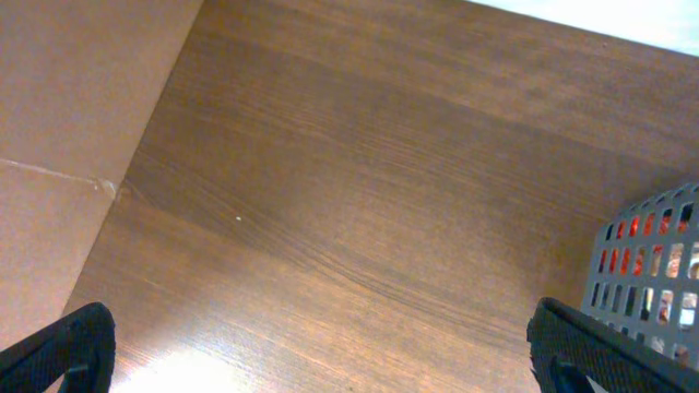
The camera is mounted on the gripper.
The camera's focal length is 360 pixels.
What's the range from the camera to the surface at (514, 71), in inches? 18.3
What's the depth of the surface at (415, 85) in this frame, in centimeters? 48.1
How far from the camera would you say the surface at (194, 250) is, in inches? 19.2
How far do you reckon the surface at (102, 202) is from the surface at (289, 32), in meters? 0.367
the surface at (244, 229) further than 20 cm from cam Yes
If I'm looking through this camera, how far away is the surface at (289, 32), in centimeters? 52.2
